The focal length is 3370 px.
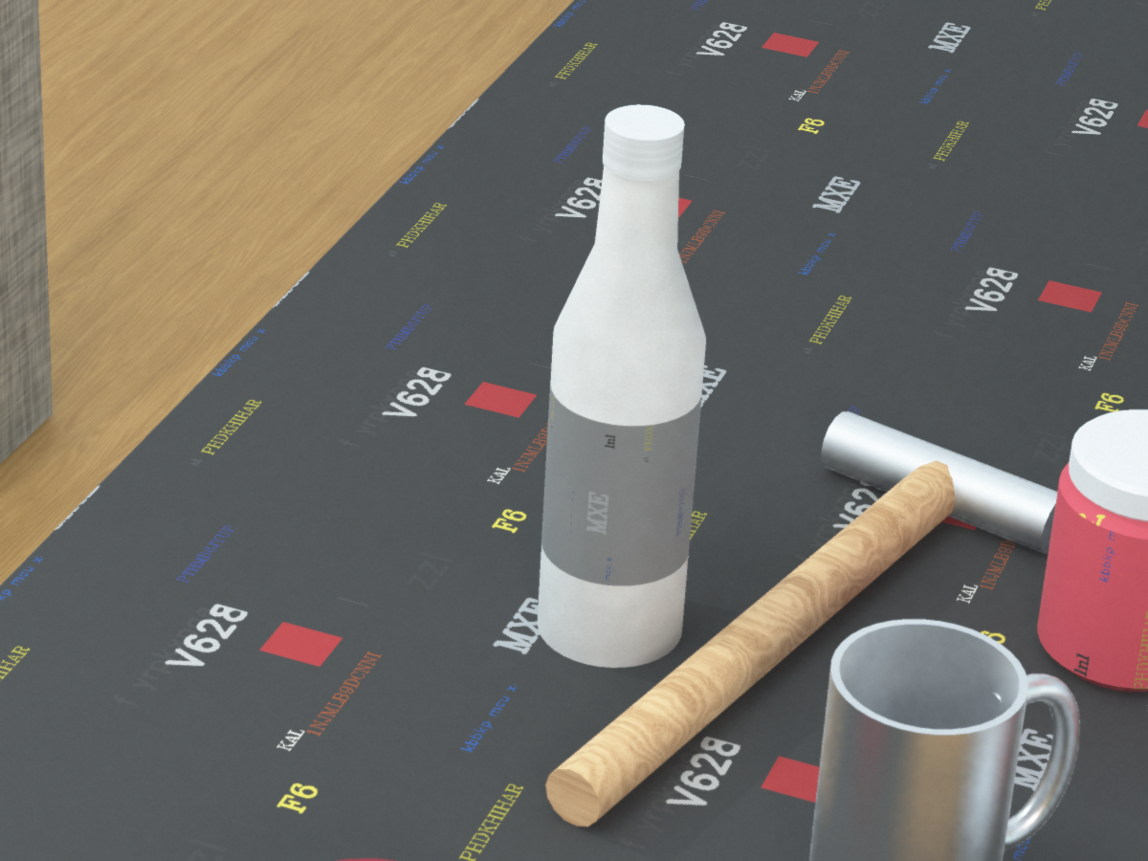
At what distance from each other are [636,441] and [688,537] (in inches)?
2.59

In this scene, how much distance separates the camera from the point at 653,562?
4.413ft

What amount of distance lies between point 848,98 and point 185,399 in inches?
18.74

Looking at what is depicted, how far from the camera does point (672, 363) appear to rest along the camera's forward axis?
4.262ft

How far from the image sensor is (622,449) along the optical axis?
131.3cm

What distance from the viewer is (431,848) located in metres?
1.262

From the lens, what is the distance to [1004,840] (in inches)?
47.31

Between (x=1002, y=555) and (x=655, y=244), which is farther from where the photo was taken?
(x=1002, y=555)

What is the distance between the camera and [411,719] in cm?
133.0

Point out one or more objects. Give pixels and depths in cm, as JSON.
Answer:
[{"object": "bottle", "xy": [624, 415], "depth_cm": 130.5}, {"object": "mug", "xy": [932, 772], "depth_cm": 115.9}]

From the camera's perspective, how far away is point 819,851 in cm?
120.7

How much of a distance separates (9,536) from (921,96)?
980 millimetres

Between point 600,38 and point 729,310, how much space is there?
309 millimetres

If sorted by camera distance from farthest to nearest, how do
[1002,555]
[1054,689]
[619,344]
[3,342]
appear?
[3,342] → [1002,555] → [619,344] → [1054,689]

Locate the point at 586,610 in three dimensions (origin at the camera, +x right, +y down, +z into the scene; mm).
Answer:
(5, 73, 1355)

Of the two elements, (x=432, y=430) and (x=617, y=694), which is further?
(x=432, y=430)

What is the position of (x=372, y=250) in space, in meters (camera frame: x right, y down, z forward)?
(-0.099, -0.089, 1.658)

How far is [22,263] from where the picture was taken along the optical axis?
2.587 meters
